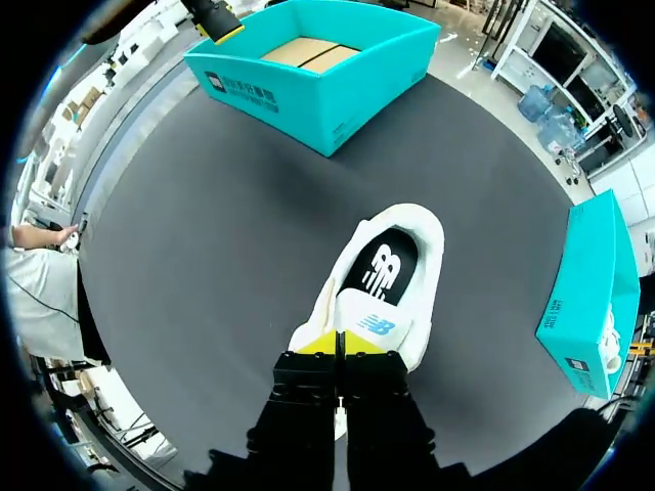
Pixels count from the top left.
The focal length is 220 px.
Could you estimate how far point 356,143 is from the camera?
28.1cm
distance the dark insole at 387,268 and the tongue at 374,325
7.9cm
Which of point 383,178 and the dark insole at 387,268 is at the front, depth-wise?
the dark insole at 387,268
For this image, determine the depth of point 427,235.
15.4cm
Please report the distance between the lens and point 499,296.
24.1cm
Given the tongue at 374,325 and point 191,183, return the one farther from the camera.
point 191,183
